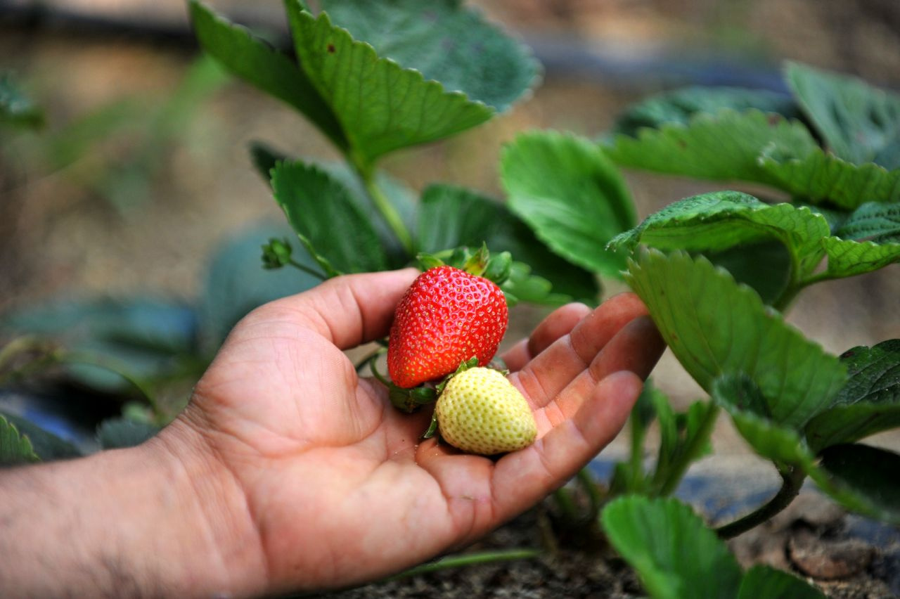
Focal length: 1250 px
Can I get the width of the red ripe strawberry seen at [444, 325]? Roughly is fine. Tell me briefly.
It's about 4 cm across.
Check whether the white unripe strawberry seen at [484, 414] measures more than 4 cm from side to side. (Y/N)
N
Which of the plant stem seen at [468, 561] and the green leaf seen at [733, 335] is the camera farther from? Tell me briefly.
That would be the plant stem.
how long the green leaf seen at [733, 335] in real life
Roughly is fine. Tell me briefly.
Looks like 7 cm.
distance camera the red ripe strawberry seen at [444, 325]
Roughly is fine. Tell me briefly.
Maybe 42 cm.
